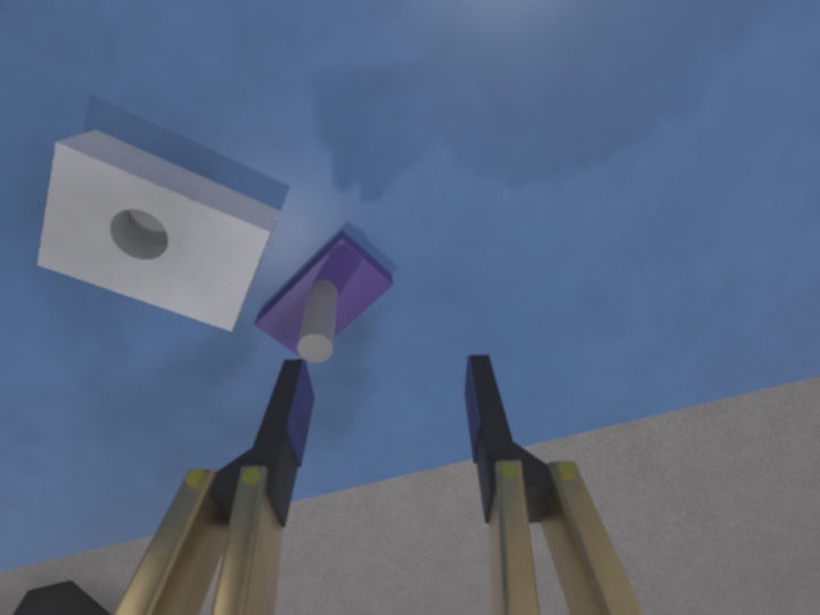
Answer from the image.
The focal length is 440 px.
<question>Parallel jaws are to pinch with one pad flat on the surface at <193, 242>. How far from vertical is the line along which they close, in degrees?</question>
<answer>Approximately 0°.</answer>
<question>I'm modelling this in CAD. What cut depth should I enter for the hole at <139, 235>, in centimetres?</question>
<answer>Approximately 2 cm.</answer>
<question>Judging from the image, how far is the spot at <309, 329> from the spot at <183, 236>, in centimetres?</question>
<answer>Approximately 7 cm.</answer>
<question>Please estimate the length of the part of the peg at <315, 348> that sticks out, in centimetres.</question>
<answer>Approximately 5 cm.</answer>
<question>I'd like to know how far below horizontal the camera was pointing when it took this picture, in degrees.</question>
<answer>Approximately 60°.</answer>
